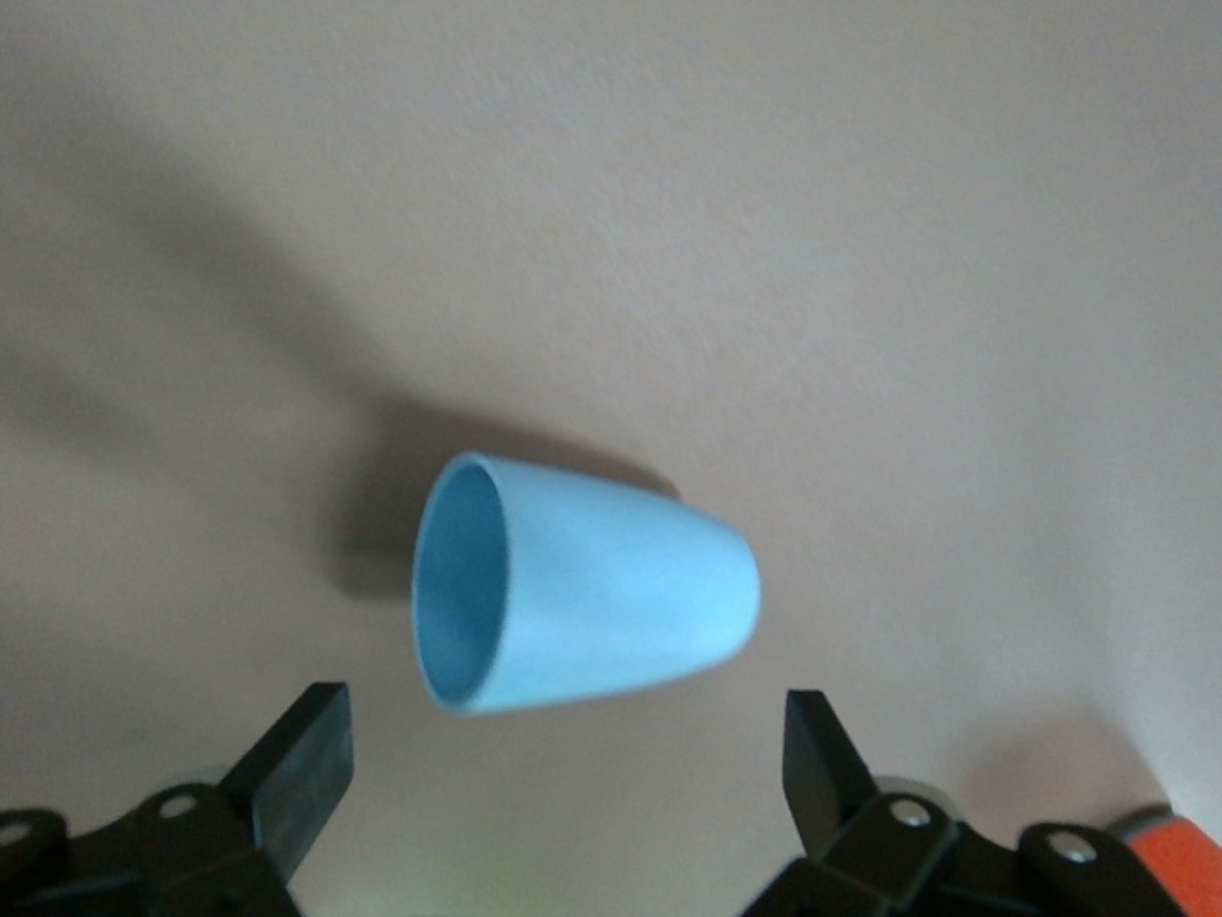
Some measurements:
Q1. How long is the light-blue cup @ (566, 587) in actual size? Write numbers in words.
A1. One hundred twenty-two millimetres

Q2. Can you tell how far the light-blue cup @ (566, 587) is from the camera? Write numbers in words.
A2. Two hundred ten millimetres

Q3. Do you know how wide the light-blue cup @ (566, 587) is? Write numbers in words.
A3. Seventy millimetres

